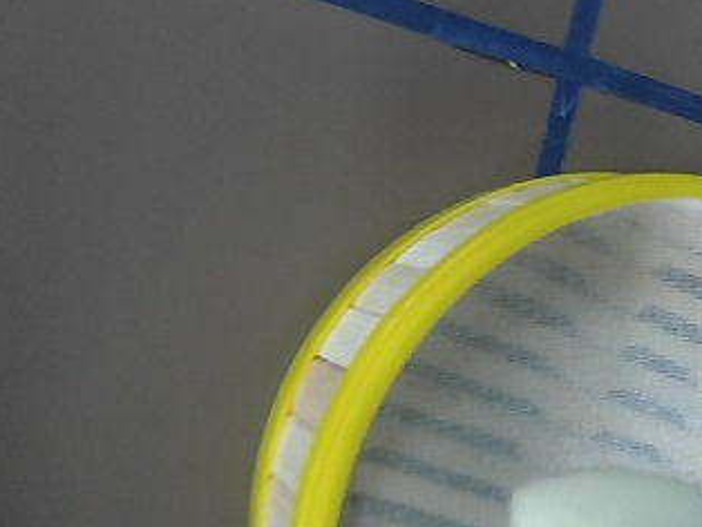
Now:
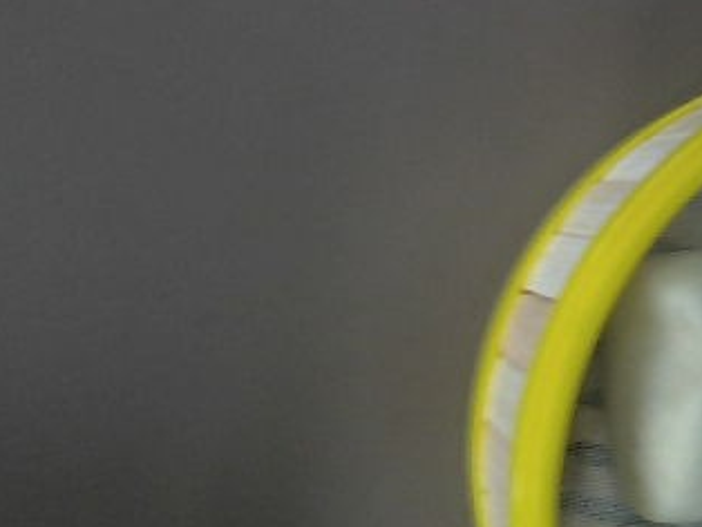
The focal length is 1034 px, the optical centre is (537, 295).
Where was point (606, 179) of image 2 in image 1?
[398, 264]
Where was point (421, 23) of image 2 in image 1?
[237, 109]
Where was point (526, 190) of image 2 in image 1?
[323, 267]
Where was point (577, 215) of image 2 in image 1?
[370, 295]
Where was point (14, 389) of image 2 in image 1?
out of view
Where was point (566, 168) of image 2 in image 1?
[361, 249]
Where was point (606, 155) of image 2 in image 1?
[398, 240]
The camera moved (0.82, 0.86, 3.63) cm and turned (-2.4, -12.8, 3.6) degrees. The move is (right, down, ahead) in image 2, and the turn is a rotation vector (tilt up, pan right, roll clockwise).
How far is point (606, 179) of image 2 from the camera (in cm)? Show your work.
Same point in image 1: (398, 264)
Lens distortion: small
Without the rotation = (398, 264) rotated by (2.4, 12.8, -3.6) degrees = (627, 222)
Disparity in y = 222 - 179 = 43 px
Pixels from centre = 222 - 295 = -73 px
Depth = (focal length · move down - pixels from centre · move ahead) / disparity = (1034 · 0.86 - (-73) · 3.63) / 43 = (889.24 - (-264.99)) / 43 = 1154.23 / 43 = 26.8 cm
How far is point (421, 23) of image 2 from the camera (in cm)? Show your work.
Same point in image 1: (237, 109)
Lens distortion: small
Without the rotation = (237, 109) rotated by (2.4, 12.8, -3.6) degrees = (463, 84)
Disparity in y = 84 - 23 = 61 px
Pixels from centre = 84 - 295 = -211 px
Depth = (focal length · move down - pixels from centre · move ahead) / disparity = (1034 · 0.86 - (-211) · 3.63) / 61 = (889.24 - (-765.93)) / 61 = 1655.17 / 61 = 27.1 cm
